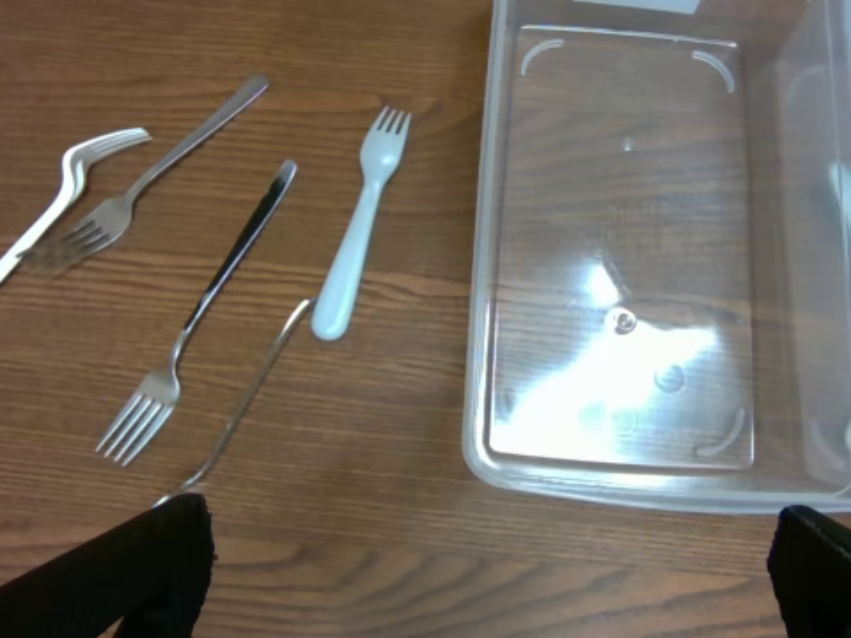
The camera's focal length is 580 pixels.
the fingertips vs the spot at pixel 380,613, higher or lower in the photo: Higher
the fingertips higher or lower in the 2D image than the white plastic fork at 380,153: Lower
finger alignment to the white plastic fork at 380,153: Left 7 cm, up 1 cm
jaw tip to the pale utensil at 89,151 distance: 39 cm
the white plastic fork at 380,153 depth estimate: 37 cm
